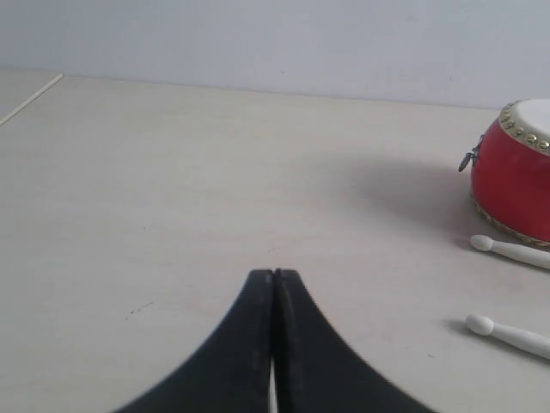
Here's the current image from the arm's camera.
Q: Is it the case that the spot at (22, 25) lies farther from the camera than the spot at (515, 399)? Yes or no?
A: yes
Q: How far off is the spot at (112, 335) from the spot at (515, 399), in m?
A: approx. 0.28 meters
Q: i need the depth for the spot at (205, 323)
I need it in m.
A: approx. 0.32 meters
